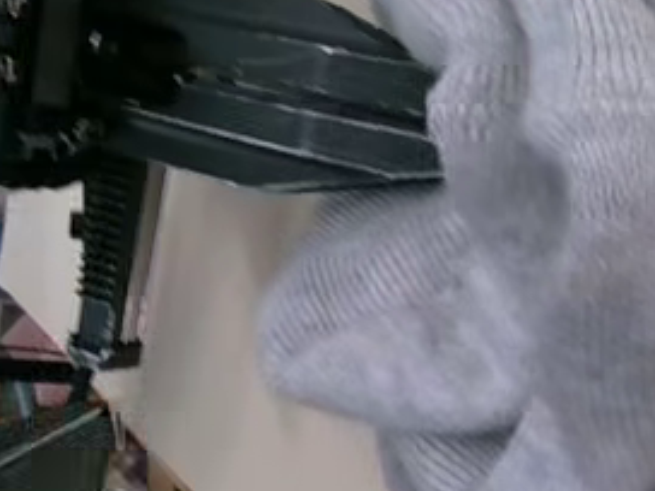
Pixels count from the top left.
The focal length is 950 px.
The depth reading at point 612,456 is 87 mm.
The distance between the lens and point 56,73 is 155 mm.
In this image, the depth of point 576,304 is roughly 85 mm.
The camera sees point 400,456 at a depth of 117 mm.
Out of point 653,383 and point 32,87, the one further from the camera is point 32,87.
